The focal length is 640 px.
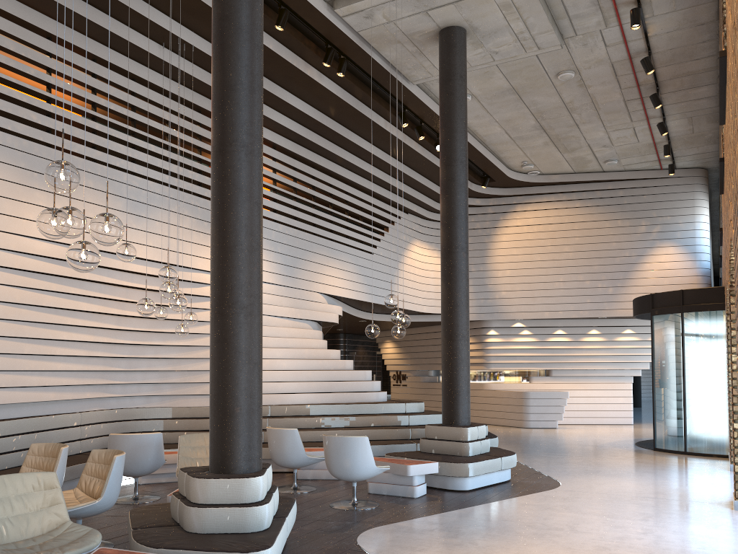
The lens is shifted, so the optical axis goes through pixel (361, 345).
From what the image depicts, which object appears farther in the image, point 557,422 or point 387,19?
point 557,422

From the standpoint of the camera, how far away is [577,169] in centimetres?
1497

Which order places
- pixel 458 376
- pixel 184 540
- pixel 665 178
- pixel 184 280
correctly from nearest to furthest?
pixel 184 540
pixel 458 376
pixel 184 280
pixel 665 178

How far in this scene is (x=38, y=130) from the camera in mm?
6961

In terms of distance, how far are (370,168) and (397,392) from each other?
884cm

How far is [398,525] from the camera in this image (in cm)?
584

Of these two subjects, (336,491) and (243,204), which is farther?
(336,491)

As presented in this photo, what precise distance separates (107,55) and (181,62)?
0.98m

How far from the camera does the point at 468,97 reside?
10888 millimetres

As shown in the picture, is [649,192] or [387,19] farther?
[649,192]

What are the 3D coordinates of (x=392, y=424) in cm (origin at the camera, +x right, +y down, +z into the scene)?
(48, 123, 996)

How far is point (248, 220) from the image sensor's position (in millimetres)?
4507

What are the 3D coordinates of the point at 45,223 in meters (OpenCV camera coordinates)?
(-1.66, -0.64, 3.34)

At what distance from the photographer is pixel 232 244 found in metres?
4.46

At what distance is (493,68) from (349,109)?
2384 millimetres

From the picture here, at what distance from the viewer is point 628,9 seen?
328 inches

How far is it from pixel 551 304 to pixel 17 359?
39.9 feet

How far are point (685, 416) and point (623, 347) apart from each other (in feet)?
19.1

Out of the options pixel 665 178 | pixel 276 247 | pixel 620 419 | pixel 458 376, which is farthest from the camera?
pixel 620 419

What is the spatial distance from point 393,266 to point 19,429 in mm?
9112

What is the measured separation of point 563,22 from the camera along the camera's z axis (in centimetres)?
864

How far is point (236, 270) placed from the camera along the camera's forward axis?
4.46m

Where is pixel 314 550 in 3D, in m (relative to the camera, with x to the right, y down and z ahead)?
(-0.38, 1.63, 5.08)
